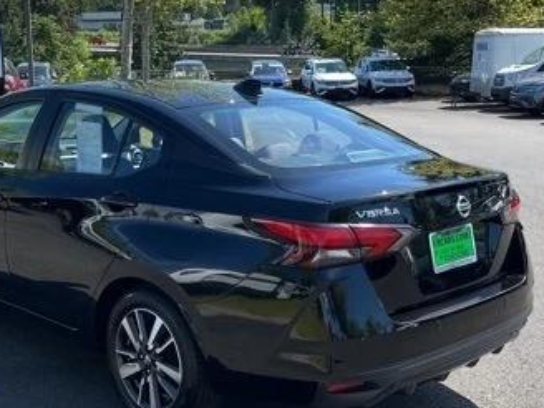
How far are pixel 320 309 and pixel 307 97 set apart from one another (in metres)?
1.87

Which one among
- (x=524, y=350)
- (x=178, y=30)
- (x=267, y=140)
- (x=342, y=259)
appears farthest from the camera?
(x=178, y=30)

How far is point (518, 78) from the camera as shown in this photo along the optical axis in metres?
26.3

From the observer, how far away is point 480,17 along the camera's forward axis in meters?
35.0

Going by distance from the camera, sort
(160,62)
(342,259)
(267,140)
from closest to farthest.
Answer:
1. (342,259)
2. (267,140)
3. (160,62)

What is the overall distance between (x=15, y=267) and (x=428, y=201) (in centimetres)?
228

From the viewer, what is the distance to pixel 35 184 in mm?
4690

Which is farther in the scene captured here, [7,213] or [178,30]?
[178,30]

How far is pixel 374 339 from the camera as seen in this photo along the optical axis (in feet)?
11.8

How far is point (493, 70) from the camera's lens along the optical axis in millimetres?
28787

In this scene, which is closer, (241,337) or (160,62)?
(241,337)

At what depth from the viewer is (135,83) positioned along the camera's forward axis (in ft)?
16.4

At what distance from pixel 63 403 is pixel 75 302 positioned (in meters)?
0.51

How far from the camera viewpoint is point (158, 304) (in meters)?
3.96

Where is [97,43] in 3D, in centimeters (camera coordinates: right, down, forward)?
(-1280, -1172, 6599)

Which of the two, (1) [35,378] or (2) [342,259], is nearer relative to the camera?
(2) [342,259]

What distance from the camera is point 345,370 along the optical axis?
3566mm

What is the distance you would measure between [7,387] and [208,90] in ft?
6.23

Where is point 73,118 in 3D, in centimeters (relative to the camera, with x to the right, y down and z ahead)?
(-104, -45, 470)

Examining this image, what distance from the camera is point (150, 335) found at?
4.06 metres

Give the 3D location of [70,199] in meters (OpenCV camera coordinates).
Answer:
(-1.00, -0.02, 4.43)

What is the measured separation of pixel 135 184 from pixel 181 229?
0.43m

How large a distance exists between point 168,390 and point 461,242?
1442 millimetres
